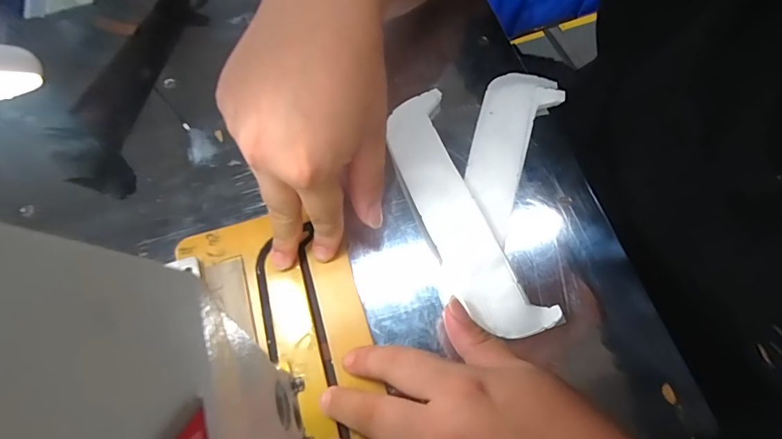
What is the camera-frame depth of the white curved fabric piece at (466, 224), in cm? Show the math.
Edge pixels: (397, 107), (525, 337)
Physical span parallel to the image plane ≈ 18.7 cm
Span in the image = √((525 − 397)² + (337 − 107)²) = 263 px
Focal length ≈ 410 px
Depth = focal length × physical span ÷ span in the image = 410 × 18.7 ÷ 263 = 29.2 cm
